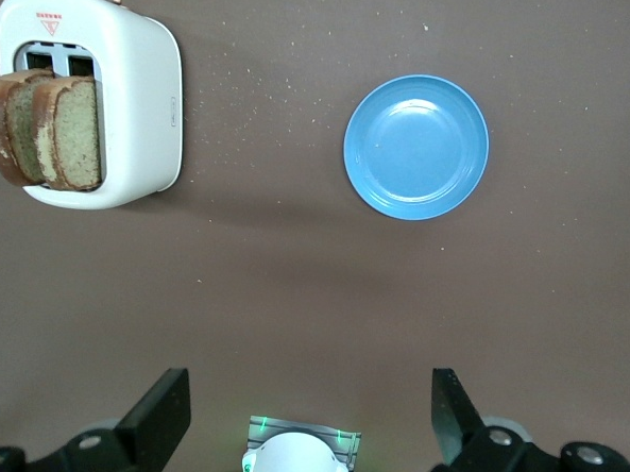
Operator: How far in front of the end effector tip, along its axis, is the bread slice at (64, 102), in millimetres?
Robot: Something like 221 mm.
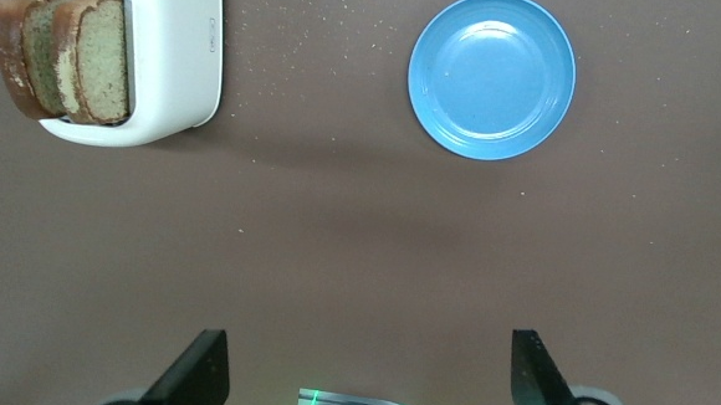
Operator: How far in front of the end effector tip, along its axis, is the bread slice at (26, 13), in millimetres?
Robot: Something like 220 mm.
